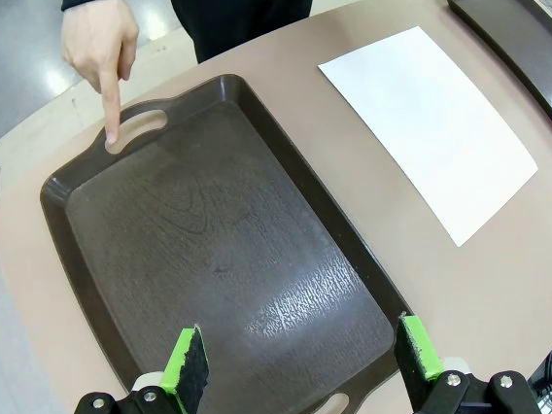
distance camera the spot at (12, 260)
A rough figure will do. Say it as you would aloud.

Three hundred fifty-three millimetres

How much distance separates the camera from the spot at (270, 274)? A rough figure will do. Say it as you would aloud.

Three hundred sixty-four millimetres

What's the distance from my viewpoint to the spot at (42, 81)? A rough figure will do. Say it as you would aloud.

One thousand five hundred fifty-one millimetres

